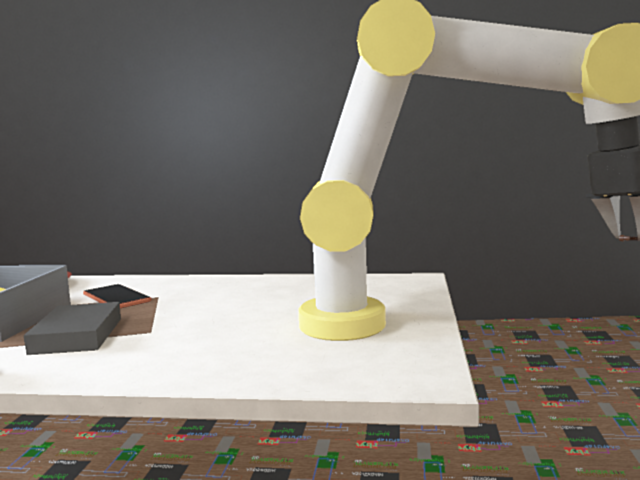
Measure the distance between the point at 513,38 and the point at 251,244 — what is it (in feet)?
9.14

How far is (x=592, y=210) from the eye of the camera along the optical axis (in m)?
3.41

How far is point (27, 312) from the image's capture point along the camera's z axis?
3.278ft

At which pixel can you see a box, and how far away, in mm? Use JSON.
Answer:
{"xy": [73, 329], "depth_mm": 881}

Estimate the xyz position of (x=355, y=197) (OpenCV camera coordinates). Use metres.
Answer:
(0.049, -0.059, 0.847)

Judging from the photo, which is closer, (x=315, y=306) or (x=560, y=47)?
(x=560, y=47)

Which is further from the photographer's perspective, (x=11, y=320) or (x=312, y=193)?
(x=11, y=320)

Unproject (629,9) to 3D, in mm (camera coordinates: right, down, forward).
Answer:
(1632, -1216, 3210)

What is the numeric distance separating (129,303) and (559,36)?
0.82 metres

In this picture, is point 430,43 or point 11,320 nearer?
point 430,43

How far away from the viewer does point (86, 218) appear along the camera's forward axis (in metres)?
3.51

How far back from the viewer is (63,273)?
1106mm

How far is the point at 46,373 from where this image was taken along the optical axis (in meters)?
0.80

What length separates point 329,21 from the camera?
3.27m

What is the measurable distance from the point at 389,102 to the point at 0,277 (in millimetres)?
794

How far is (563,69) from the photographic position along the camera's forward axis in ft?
2.67

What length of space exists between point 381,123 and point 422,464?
60.98 inches

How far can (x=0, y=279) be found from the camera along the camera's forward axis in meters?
1.13
